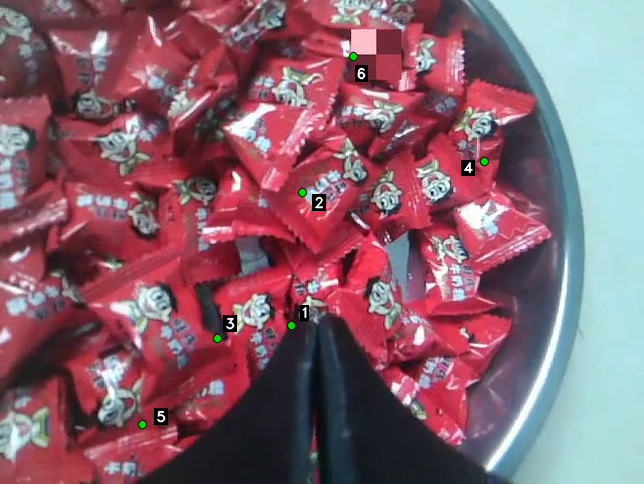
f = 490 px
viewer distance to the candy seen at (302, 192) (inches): 6.4
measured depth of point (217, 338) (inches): 6.0
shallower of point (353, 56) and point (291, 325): point (291, 325)
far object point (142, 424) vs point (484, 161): point (484, 161)
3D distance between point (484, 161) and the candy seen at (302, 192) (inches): 2.8
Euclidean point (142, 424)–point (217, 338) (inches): 1.2
